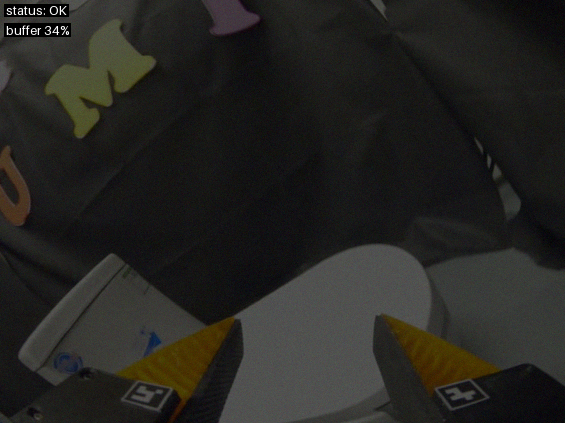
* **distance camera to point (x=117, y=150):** 0.858 m
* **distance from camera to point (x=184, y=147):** 0.893 m
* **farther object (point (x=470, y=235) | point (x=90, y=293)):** point (x=470, y=235)
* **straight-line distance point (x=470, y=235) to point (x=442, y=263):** 0.157 m
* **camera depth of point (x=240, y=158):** 0.935 m
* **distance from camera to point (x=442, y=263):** 0.891 m
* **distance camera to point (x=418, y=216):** 0.989 m
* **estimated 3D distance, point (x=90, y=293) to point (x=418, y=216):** 1.054 m
